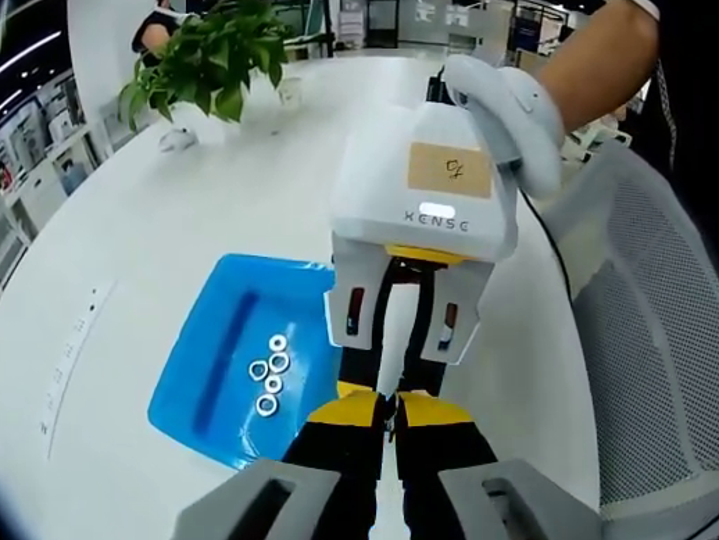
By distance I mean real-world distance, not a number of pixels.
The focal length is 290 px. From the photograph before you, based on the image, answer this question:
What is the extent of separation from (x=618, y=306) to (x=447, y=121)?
0.32 meters

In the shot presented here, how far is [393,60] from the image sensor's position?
1243mm

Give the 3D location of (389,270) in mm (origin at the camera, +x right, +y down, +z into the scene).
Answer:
(15, 0, 152)

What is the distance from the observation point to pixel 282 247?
33.2 cm

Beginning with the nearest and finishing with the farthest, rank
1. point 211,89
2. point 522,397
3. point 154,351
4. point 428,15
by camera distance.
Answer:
1. point 522,397
2. point 154,351
3. point 211,89
4. point 428,15

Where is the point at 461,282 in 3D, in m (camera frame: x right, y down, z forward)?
(0.052, 0.007, 0.145)

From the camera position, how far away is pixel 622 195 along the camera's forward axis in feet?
0.77

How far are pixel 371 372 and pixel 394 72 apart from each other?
3.884ft

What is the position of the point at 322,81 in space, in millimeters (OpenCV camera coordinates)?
(-150, -683, 907)

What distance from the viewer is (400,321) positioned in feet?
0.86

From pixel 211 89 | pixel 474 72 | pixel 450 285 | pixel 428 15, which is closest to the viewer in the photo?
pixel 474 72

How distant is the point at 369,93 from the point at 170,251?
69.8cm

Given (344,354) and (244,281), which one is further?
(244,281)

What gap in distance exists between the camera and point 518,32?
134.26 inches

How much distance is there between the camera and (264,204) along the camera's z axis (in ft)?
1.29

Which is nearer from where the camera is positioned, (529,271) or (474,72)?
(474,72)

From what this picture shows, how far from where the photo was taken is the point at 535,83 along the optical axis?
0.07 meters

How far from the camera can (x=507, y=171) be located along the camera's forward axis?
9.4 centimetres

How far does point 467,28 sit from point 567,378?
6050 mm

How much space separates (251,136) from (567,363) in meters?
0.68

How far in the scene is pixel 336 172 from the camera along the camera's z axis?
17.24 inches

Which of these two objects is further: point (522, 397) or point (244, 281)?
point (244, 281)

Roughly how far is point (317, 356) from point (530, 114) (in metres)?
0.23
